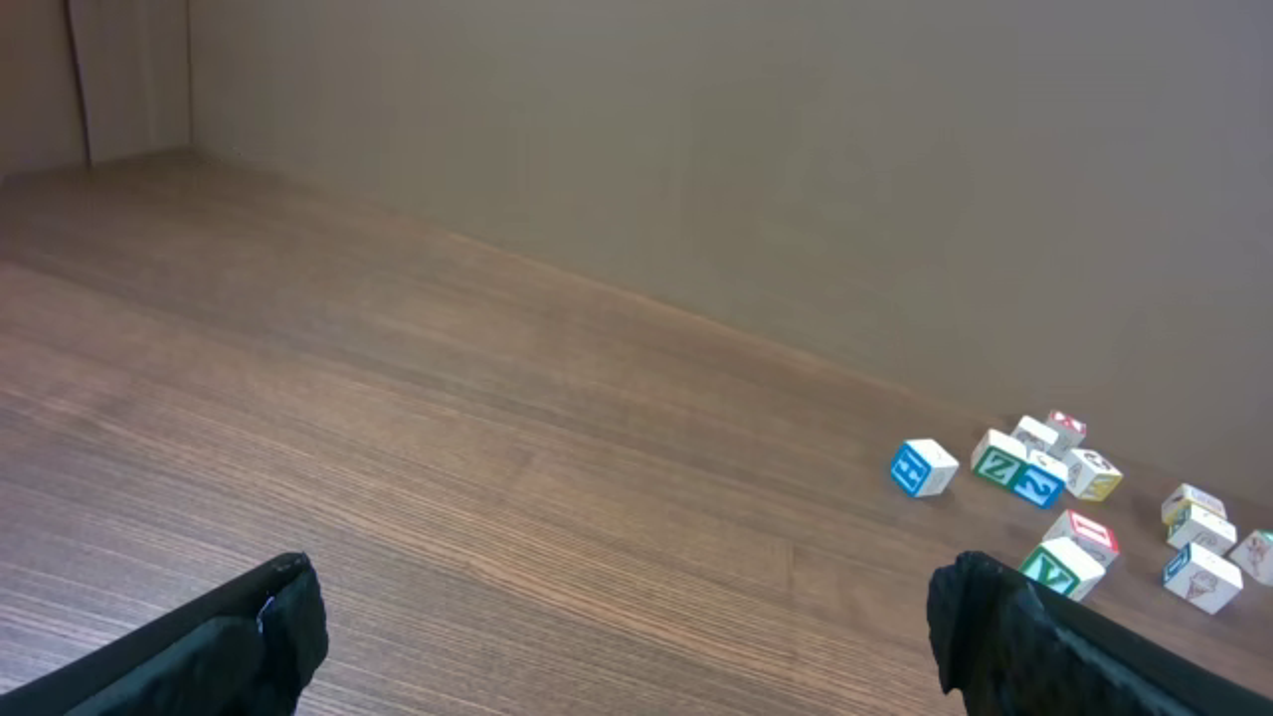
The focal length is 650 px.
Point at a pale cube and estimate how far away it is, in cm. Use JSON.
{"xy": [1085, 530], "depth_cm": 43.4}
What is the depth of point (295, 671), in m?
0.089
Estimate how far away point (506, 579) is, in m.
0.307
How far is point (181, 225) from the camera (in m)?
0.506
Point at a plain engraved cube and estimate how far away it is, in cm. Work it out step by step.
Location: (1200, 577)
Endpoints: (1190, 600), (1216, 556)
Apparent size = sqrt((1216 - 1190)^2 + (600 - 556)^2) = 51 px
True size ≈ 3.6 cm
Depth = focal length * true size / apparent size = 650 * 3.6 / 51 = 45.9 cm
